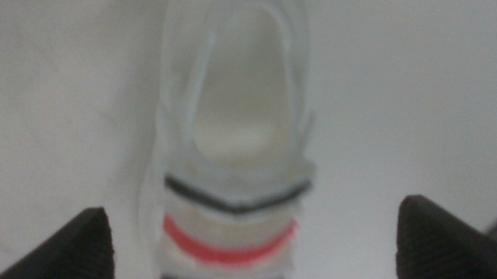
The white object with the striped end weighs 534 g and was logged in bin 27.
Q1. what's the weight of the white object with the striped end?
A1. 534 g

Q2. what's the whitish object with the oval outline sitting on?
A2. It is on a pale grey surface.

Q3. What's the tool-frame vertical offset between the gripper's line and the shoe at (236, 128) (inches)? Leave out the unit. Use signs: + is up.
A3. 0.6

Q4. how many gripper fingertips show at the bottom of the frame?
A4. Two

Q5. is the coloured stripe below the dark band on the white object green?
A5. No, it's red.

